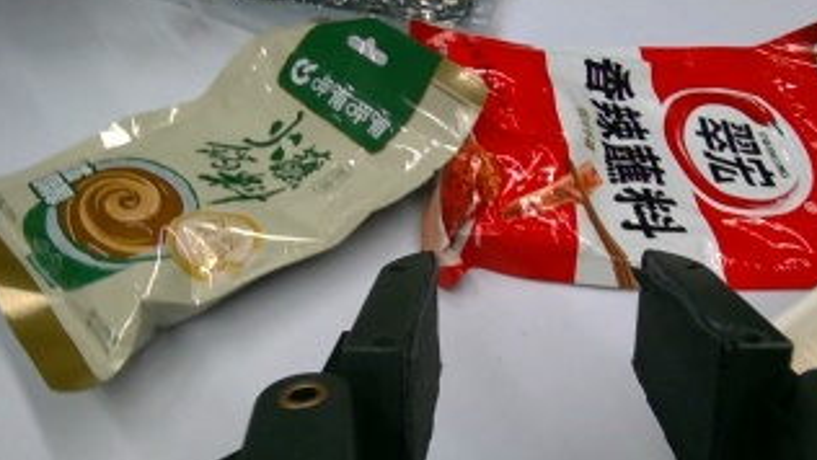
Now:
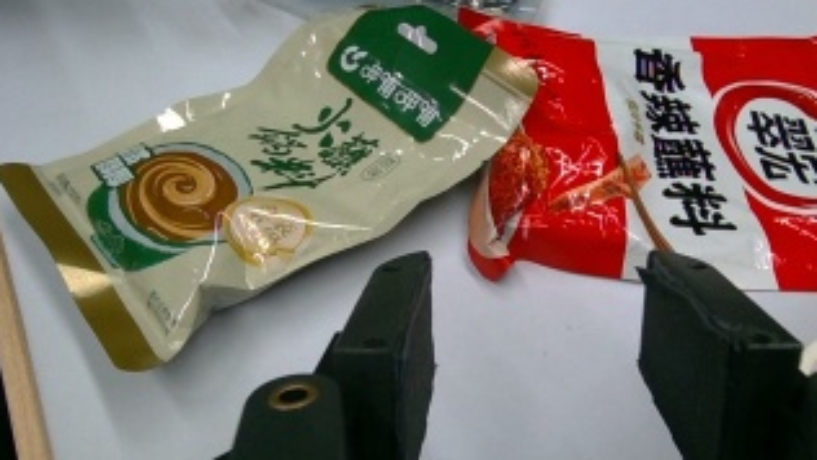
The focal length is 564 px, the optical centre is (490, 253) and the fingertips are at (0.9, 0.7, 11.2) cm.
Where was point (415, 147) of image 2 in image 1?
[366, 158]
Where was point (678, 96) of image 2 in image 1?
[628, 104]
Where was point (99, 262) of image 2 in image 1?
[35, 282]
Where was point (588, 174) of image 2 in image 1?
[539, 181]
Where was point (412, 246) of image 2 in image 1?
[366, 257]
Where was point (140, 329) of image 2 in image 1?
[79, 349]
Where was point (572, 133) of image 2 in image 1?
[523, 141]
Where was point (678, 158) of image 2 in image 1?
[629, 164]
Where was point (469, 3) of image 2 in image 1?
[421, 16]
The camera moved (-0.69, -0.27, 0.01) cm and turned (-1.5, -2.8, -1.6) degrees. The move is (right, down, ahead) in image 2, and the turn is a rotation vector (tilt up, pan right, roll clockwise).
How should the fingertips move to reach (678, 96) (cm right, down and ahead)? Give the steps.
In image 1: (628, 104)
Lens distortion: small
Corrected for the turn = (628, 104) rotated by (1.5, 2.8, 1.6) degrees = (663, 90)
Disparity in x = 663 - 678 = -15 px
Pixels from centre = 663 - 490 = 173 px
Depth = (focal length * move right - pixels from centre * move ahead) / disparity = (564 * (-0.69) - 173 * 0.01) / (-15) = (-389.16 - 1.73) / (-15) = -390.89 / (-15) = 26.1 cm
Right of the camera = (x - centre x) * depth / focal length = (678 - 490) * 26.1 / 564 = 8.7 cm
Down from the camera = (y - centre y) * depth / focal length = (96 - 253) * 26.1 / 564 = -7.3 cm
Offset = (right, down, depth) - fingertips = (8.7, -7.3, 26.1) - (0.9, 0.7, 11.2) = (7.8, -8.0, 14.9) cm
Between the fingers? no
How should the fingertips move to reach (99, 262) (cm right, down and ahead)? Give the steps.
In image 1: (35, 282)
Lens distortion: small
Corrected for the turn = (35, 282) rotated by (1.5, 2.8, 1.6) degrees = (79, 255)
Disparity in x = 79 - 99 = -20 px
Pixels from centre = 79 - 490 = -411 px
Depth = (focal length * move right - pixels from centre * move ahead) / disparity = (564 * (-0.69) - (-411) * 0.01) / (-20) = (-389.16 - (-4.11)) / (-20) = -385.05 / (-20) = 19.3 cm
Right of the camera = (x - centre x) * depth / focal length = (99 - 490) * 19.3 / 564 = -13.4 cm
Down from the camera = (y - centre y) * depth / focal length = (262 - 253) * 19.3 / 564 = 0.3 cm
Offset = (right, down, depth) - fingertips = (-13.4, 0.3, 19.3) - (0.9, 0.7, 11.2) = (-14.3, -0.4, 8.1) cm
Between the fingers? no
